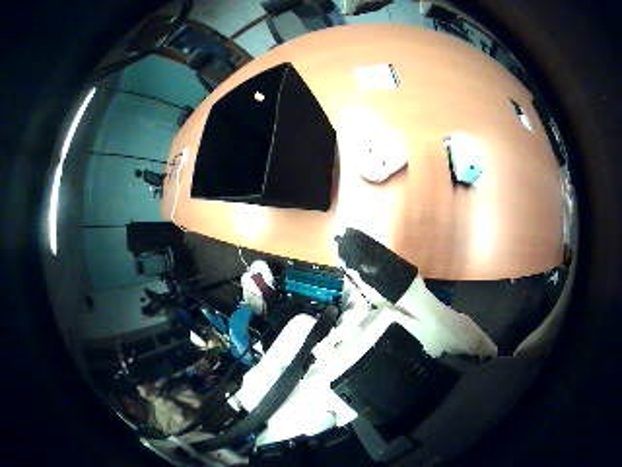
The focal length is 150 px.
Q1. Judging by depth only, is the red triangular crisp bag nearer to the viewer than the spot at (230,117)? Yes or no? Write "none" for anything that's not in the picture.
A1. none

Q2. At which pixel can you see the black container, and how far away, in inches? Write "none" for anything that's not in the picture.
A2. (265,139), 20 in

